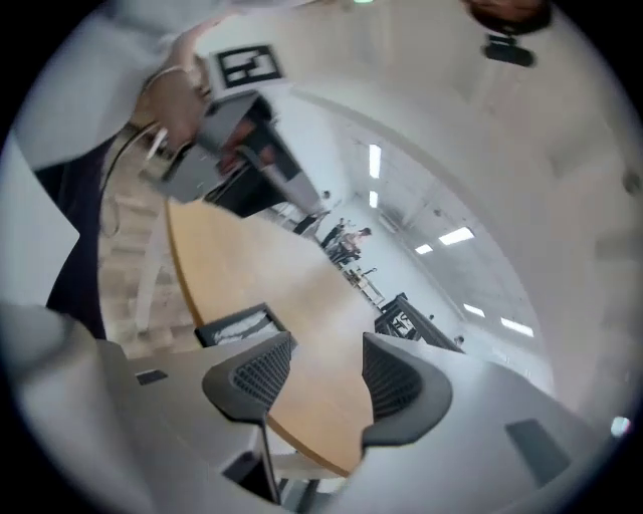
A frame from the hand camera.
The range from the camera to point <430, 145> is 1.21 m.
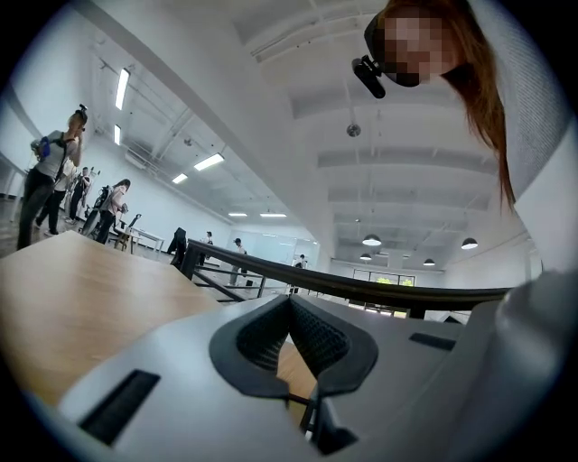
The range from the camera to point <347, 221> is 5.77 m.
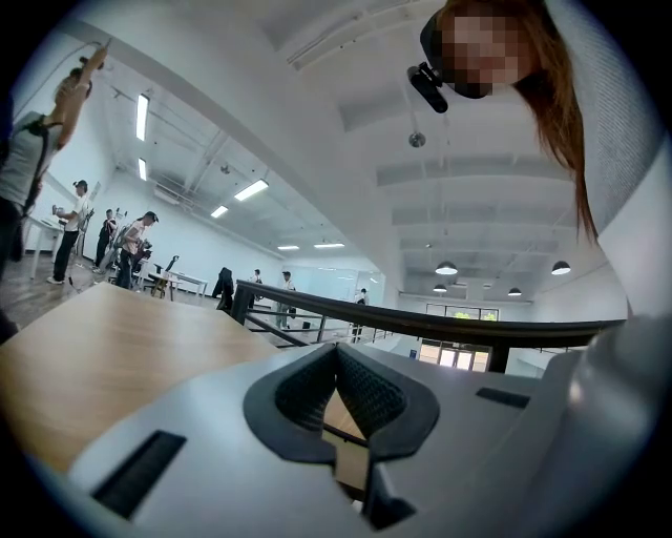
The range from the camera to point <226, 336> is 0.63 m.
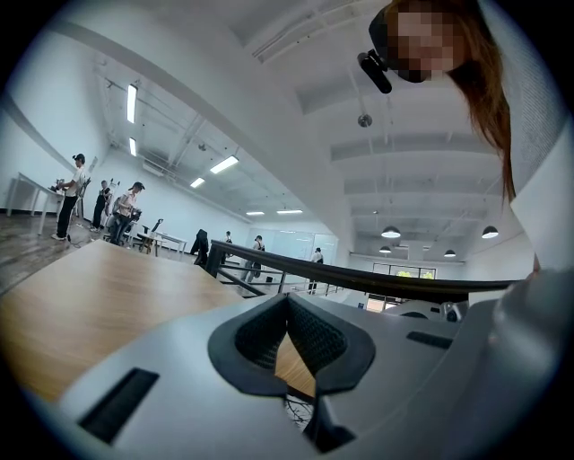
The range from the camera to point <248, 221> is 6.99 m.
